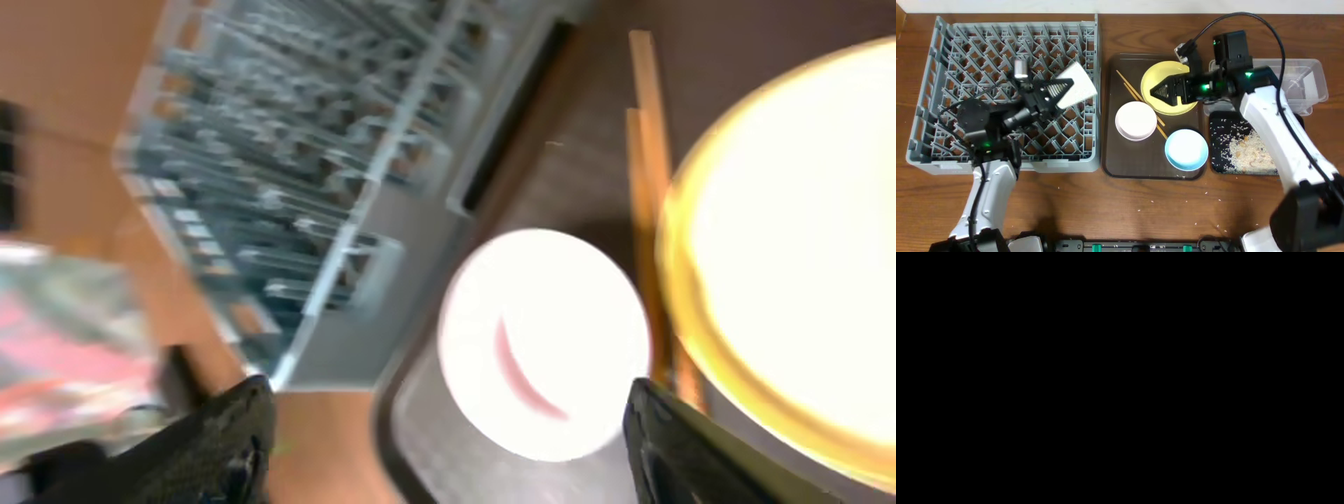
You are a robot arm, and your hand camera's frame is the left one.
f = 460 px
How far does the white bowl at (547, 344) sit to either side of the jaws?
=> My estimate is 2.5 inches right.
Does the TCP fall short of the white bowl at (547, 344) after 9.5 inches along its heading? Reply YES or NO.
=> NO.
